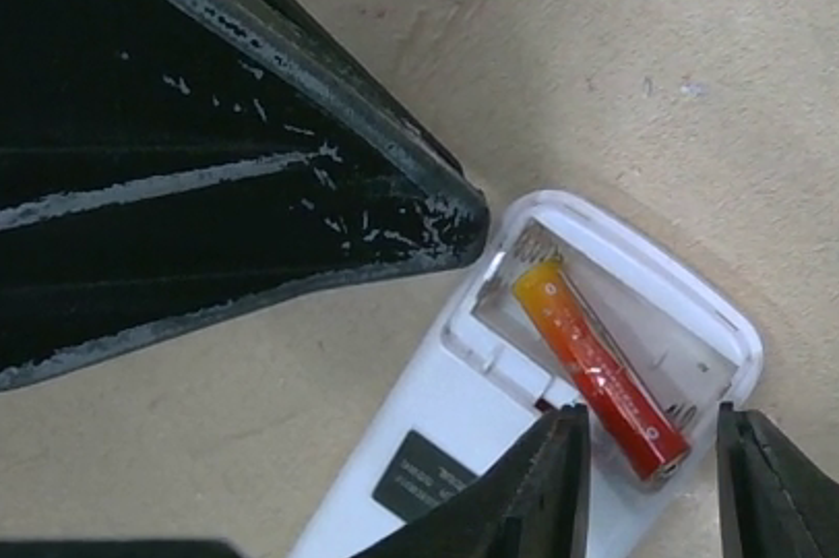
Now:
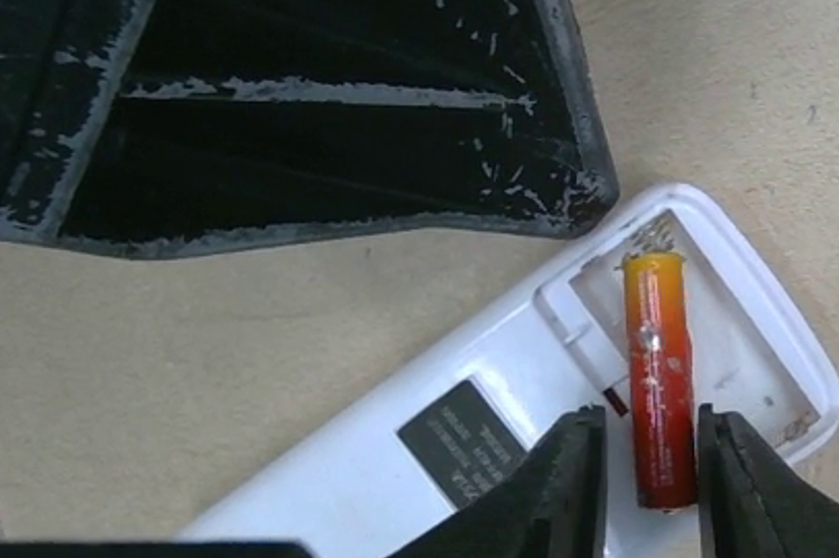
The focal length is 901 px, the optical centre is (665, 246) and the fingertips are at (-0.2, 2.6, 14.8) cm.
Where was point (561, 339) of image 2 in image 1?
[478, 369]
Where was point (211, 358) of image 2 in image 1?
[229, 479]
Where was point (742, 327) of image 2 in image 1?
[649, 306]
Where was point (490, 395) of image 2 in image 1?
[436, 438]
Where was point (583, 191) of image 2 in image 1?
[443, 216]
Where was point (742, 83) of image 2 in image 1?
[578, 80]
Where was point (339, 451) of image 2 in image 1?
[331, 528]
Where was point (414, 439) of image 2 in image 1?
[388, 497]
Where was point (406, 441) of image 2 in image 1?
[382, 501]
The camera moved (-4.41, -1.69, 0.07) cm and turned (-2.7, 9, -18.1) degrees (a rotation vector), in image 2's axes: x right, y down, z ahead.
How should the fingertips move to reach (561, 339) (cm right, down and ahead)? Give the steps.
In image 1: (478, 369)
Lens distortion: small
With the camera's turn undone = (478, 369) rotated by (2.7, -9, 18.1) degrees = (303, 242)
Shift in x = 303 − 561 = -258 px
Pixels from centre = 303 − 665 = -362 px
Depth = (focal length × move right − pixels from centre × move ahead) ÷ shift = (901 × (-4.41) − (-362) × 0.07) ÷ (-258) = (-3973.41 − (-25.34)) ÷ (-258) = -3948.07 ÷ (-258) = 15.3 cm
Right of the camera = (x − centre x) × depth ÷ focal length = (561 − 665) × 15.3 ÷ 901 = -1.8 cm
Down from the camera = (y − centre y) × depth ÷ focal length = (339 − 246) × 15.3 ÷ 901 = 1.6 cm
From the fingertips = (right, down, depth) − fingertips = (-1.8, 1.6, 15.3) − (-0.2, 2.6, 14.8) = (-1.6, -1.0, 0.5) cm
Between the fingers? maybe
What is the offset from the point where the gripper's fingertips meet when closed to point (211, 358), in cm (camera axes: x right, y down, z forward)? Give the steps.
In image 1: (229, 479)
Lens distortion: small
With the camera's turn undone = (229, 479) rotated by (2.7, -9, 18.1) degrees = (-7, 273)
Shift in x = -7 − 211 = -218 px
Pixels from centre = -7 − 665 = -672 px
Depth = (focal length × move right − pixels from centre × move ahead) ÷ shift = (901 × (-4.41) − (-672) × 0.07) ÷ (-218) = (-3973.41 − (-47.04)) ÷ (-218) = -3926.37 ÷ (-218) = 18.0 cm
Right of the camera = (x − centre x) × depth ÷ focal length = (211 − 665) × 18.0 ÷ 901 = -9.1 cm
Down from the camera = (y − centre y) × depth ÷ focal length = (358 − 246) × 18.0 ÷ 901 = 2.2 cm
From the fingertips = (right, down, depth) − fingertips = (-9.1, 2.2, 18.0) − (-0.2, 2.6, 14.8) = (-8.9, -0.4, 3.2) cm
Between the fingers? no
